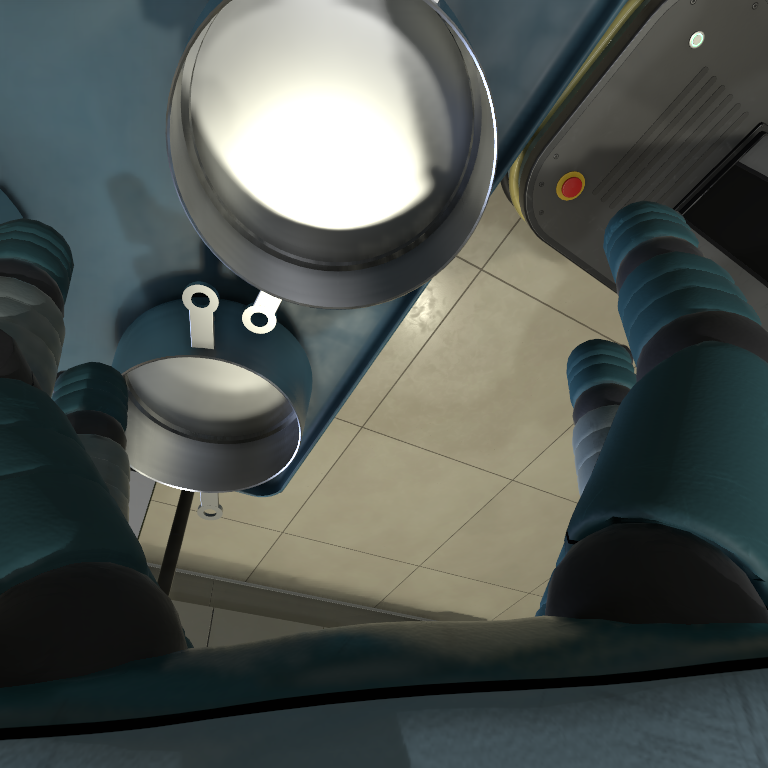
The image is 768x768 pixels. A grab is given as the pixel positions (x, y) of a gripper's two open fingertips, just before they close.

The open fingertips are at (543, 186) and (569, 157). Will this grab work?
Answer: No

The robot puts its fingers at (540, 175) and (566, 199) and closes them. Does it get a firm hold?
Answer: No

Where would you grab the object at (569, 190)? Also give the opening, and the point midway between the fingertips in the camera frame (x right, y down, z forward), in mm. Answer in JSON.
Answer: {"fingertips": [[557, 199], [584, 172]], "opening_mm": 56, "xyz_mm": [308, -326, 856]}

